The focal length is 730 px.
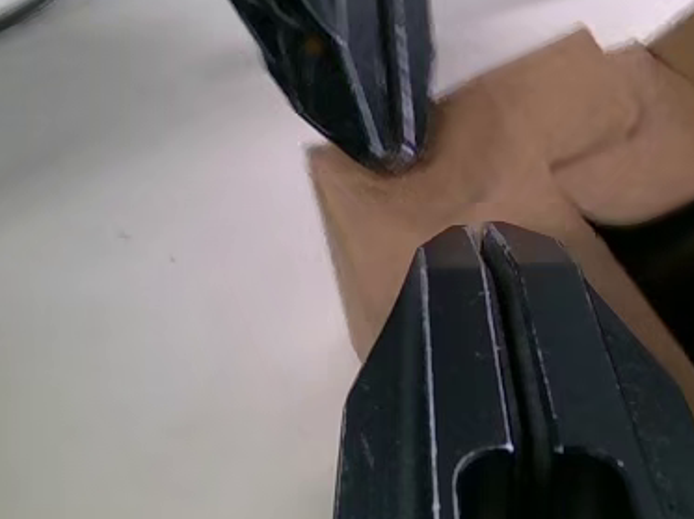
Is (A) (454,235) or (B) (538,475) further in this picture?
(A) (454,235)

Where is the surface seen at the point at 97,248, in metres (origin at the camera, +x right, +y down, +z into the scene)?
(-0.066, -0.003, 0.203)

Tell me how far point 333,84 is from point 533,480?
0.071 m

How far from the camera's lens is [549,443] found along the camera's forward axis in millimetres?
60

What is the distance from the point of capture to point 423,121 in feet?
0.399

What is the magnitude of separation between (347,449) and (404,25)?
7.4cm

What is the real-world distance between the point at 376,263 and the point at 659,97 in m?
0.056

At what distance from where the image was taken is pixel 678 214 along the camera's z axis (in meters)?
0.110

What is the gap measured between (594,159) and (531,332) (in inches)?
2.28

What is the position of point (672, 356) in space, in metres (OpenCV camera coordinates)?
(0.043, 0.013, 0.092)

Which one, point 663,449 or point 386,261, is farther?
point 386,261

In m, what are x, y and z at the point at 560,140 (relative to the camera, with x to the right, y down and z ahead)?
(0.036, -0.020, 0.120)

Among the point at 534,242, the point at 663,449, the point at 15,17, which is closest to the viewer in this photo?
the point at 663,449

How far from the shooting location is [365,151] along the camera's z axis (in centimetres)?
11.5

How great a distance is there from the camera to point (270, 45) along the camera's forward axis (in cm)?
11.9

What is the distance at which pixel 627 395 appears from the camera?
0.208ft

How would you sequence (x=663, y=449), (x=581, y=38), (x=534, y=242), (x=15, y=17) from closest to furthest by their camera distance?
(x=663, y=449), (x=534, y=242), (x=581, y=38), (x=15, y=17)

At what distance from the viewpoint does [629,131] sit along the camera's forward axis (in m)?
0.118

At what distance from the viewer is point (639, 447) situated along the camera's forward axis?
0.193ft

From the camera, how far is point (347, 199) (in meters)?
0.123

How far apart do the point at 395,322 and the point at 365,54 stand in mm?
54

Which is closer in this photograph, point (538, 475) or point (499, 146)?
point (538, 475)
